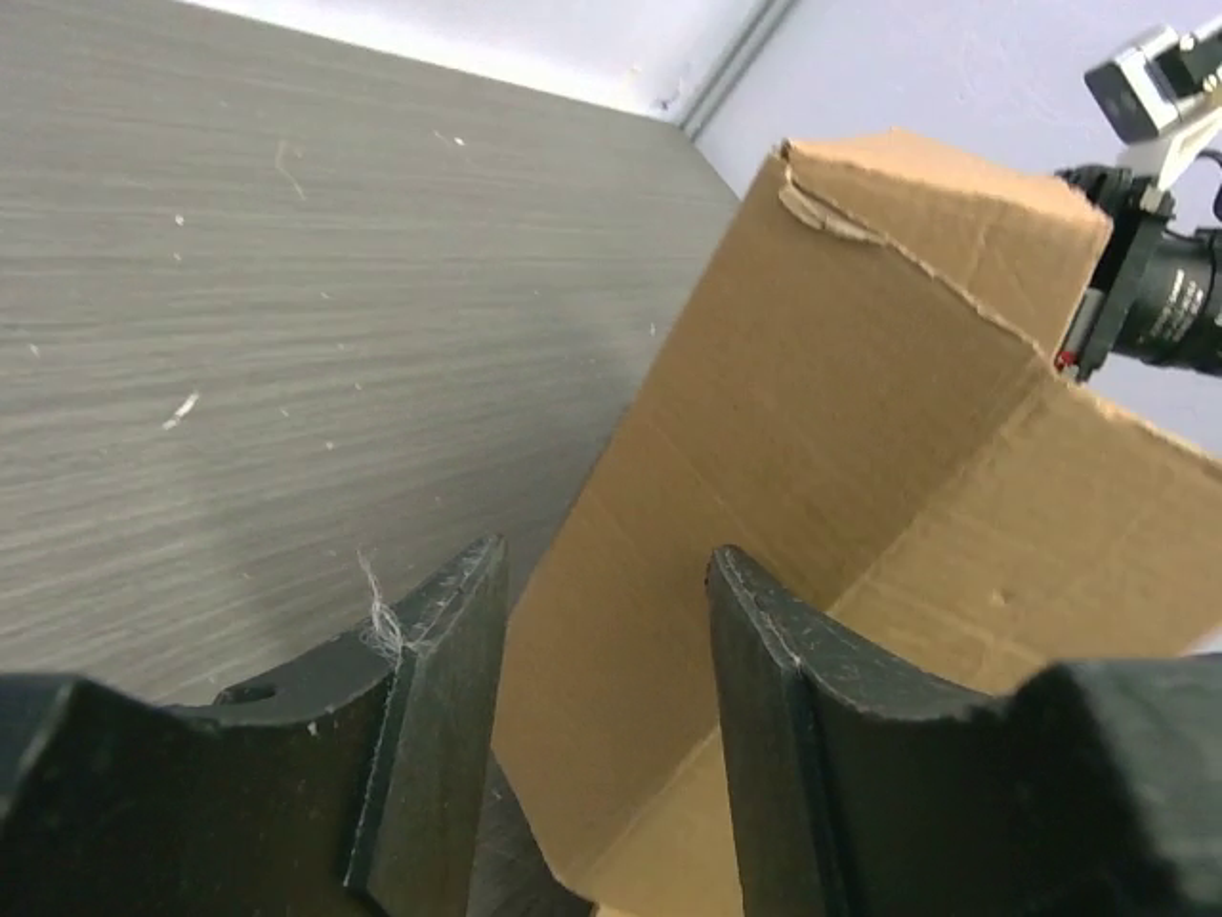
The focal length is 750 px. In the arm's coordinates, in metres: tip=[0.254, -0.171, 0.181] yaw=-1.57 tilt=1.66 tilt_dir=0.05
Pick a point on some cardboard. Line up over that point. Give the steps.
Cardboard: at (854, 415)
Spot straight below the gripper: (334, 813)
Error right in the picture ~ 0.024 m
Error up in the picture ~ 0.009 m
Picture right, in the arm's axes = (cos(yaw), sin(yaw)) = (cos(-1.57), sin(-1.57)) = (0.001, -1.000)
Picture up, in the arm's axes = (-sin(yaw), cos(yaw)) = (1.000, 0.001)
Move = error right * picture right + error up * picture up = 0.024 * (0.001, -1.000) + 0.009 * (1.000, 0.001) = (0.009, -0.024) m
Target = tip + move = (0.254, -0.171) + (0.009, -0.024) = (0.263, -0.195) m
Distance to move = sqrt(0.009**2 + (-0.024)**2) = 0.026 m
Lined up before moving (within 0.02 m)? 0.026 >= 0.02, so no
